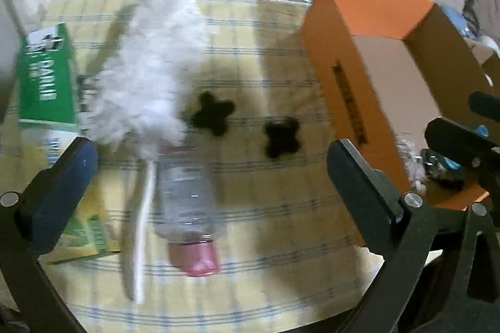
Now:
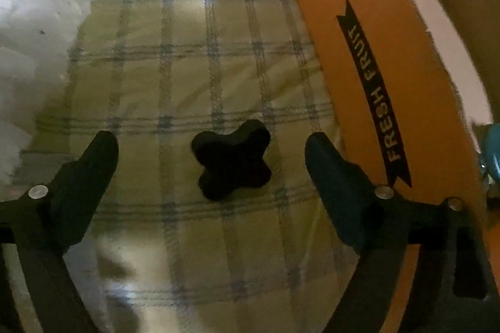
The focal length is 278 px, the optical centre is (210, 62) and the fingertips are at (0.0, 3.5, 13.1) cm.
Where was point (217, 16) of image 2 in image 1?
[264, 64]
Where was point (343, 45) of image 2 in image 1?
[334, 82]
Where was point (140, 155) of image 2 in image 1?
[233, 137]
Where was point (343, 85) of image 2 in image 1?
[335, 103]
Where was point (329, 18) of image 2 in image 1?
[328, 67]
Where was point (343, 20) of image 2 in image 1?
[335, 69]
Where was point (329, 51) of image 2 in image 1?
[328, 85]
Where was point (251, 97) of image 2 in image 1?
[286, 108]
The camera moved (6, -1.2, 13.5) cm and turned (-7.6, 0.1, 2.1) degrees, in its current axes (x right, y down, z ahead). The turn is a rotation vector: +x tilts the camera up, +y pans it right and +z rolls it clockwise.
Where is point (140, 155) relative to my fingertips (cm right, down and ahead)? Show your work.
In image 1: (233, 137)
Lens distortion: small
With the camera's turn undone = (233, 137) rotated by (7.6, -0.1, -2.1) degrees = (234, 98)
Shift in x = 234 - 140 = 94 px
Pixels from centre = 234 - 210 = 24 px
Depth = (focal length × move right - pixels from centre × move ahead) / shift = (278 × 6 - 24 × 13.5) / 94 = (1668 - 324) / 94 = 1344 / 94 = 14.3 cm
Right of the camera ≈ -3.9 cm
Down from the camera ≈ 5.2 cm
Offset = (right, down, depth) - fingertips = (-3.9, 5.2, 14.3) - (0.0, 3.5, 13.1) = (-3.9, 1.7, 1.2) cm
Is that point where the fingertips would close? no
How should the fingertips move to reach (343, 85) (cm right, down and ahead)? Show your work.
In image 1: (335, 103)
Lens distortion: too large to triangulate
Estimated depth ≈ 14.7 cm
Right of the camera ≈ 7.6 cm
Down from the camera ≈ 1.3 cm
Offset = (right, down, depth) - fingertips = (7.6, 1.3, 14.7) - (0.0, 3.5, 13.1) = (7.6, -2.2, 1.6) cm
Is that point where the fingertips would close? no
